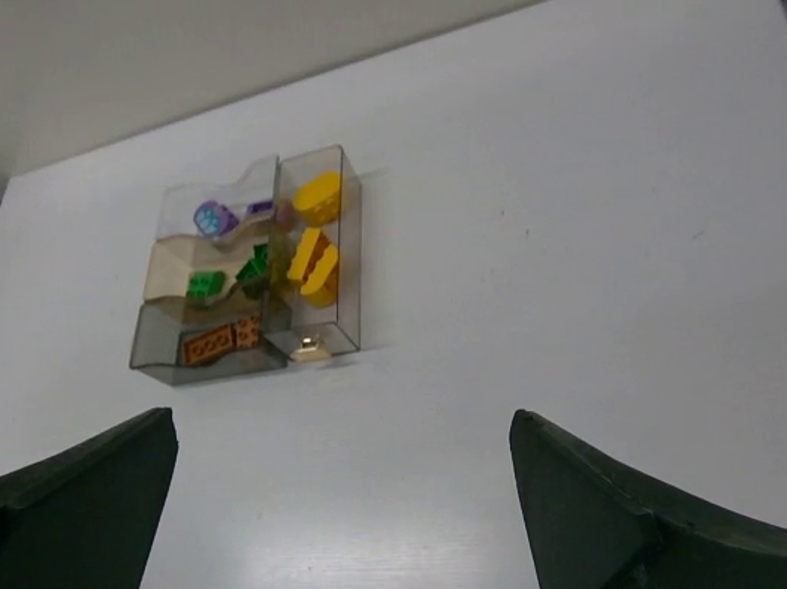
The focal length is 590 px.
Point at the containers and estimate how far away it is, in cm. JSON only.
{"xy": [163, 356], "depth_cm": 66.1}
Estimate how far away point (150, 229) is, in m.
0.798
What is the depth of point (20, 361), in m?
0.785
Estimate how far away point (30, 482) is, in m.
0.095
